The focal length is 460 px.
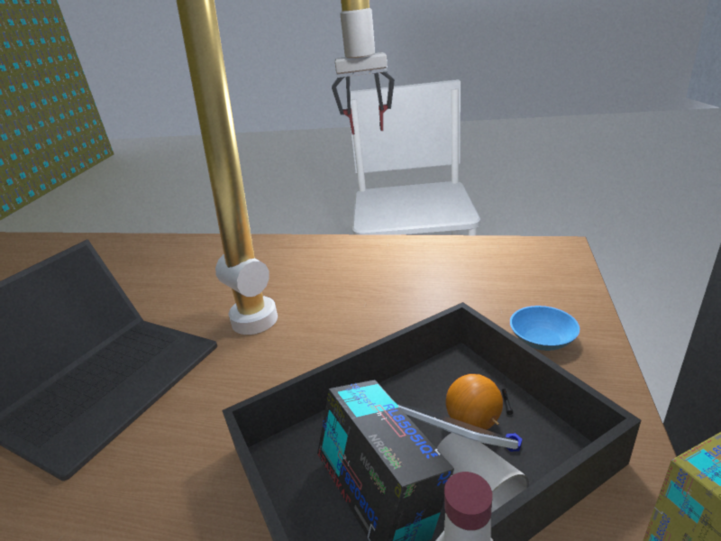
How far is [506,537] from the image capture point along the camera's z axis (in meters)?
0.456

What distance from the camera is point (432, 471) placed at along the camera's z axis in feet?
1.487

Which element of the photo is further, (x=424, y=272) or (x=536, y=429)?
(x=424, y=272)

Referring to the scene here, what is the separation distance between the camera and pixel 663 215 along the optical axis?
2446mm

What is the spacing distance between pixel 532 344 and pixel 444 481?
0.329m

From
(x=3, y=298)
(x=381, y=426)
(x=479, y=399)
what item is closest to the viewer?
(x=381, y=426)

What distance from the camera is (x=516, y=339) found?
655mm

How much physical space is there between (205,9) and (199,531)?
2.204ft

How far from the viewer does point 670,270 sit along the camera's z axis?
6.532ft

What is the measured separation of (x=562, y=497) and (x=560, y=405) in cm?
14.5

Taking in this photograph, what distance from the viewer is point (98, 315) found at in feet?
2.796

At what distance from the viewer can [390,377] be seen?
2.352 ft

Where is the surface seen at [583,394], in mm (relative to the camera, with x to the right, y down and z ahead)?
(274, 152, 566)

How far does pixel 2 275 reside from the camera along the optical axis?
119.1cm

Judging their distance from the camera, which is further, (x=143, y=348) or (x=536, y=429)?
(x=143, y=348)

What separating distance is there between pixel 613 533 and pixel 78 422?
2.359 feet

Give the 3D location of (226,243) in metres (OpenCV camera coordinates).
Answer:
(-0.229, -0.045, 0.786)

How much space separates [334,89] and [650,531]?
2.715ft

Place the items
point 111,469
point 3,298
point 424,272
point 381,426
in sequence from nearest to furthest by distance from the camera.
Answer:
point 381,426 → point 111,469 → point 3,298 → point 424,272

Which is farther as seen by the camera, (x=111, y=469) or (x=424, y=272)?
(x=424, y=272)

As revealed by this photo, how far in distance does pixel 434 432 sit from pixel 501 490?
0.118 m

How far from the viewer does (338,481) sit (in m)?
0.536

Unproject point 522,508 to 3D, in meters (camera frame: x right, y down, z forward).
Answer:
(0.157, 0.230, 0.447)
